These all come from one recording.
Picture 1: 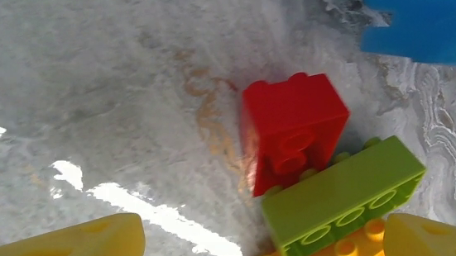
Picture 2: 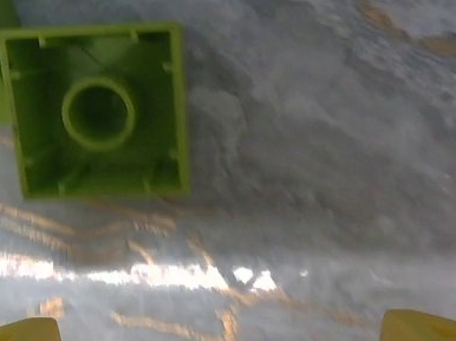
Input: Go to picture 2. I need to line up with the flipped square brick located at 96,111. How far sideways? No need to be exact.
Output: Maybe 1 in to the left.
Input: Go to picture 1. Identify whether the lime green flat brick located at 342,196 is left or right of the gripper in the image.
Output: From what I can see, right.
